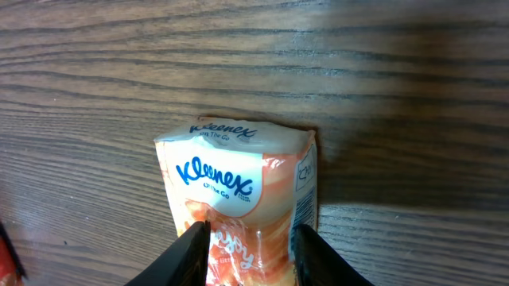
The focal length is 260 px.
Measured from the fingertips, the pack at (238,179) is 2.7 centimeters away.
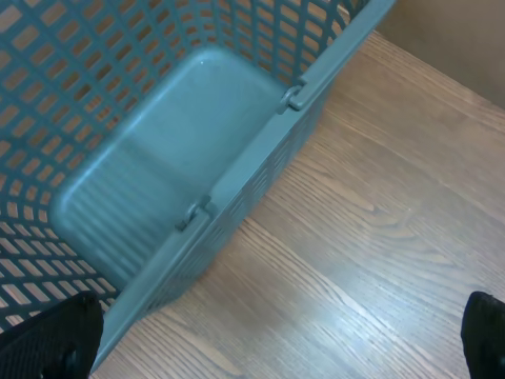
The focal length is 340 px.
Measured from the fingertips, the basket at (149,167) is 43.7 centimeters away.
